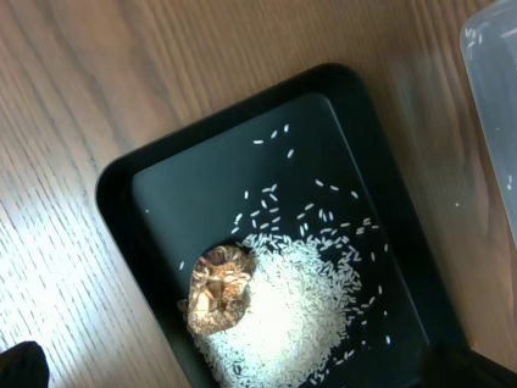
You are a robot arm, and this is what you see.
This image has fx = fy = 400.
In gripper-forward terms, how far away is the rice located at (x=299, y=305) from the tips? 6.8in
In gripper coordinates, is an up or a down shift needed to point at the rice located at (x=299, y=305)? down
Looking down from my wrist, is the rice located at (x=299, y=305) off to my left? nope
